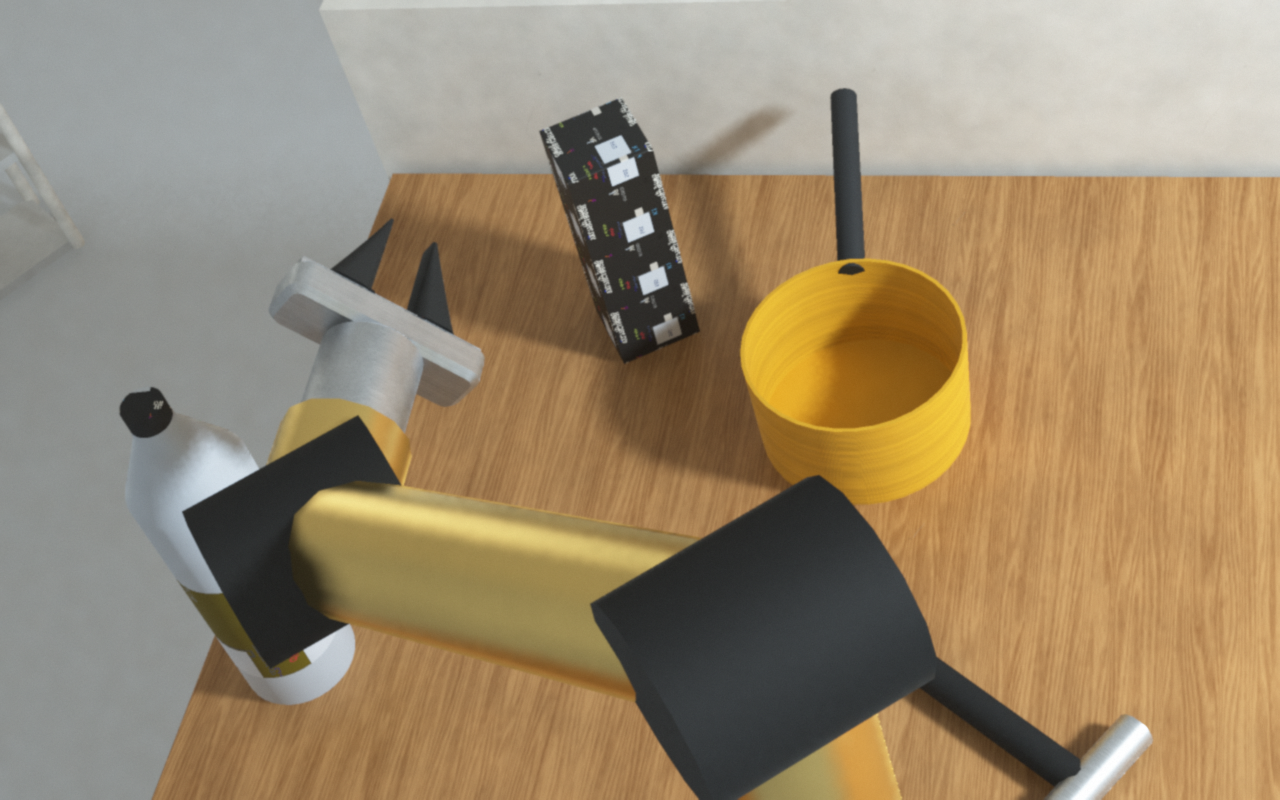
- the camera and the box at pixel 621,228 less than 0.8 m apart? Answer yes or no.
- no
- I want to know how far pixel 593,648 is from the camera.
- It's roughly 0.80 m from the lens.
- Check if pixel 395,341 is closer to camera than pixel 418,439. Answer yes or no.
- yes
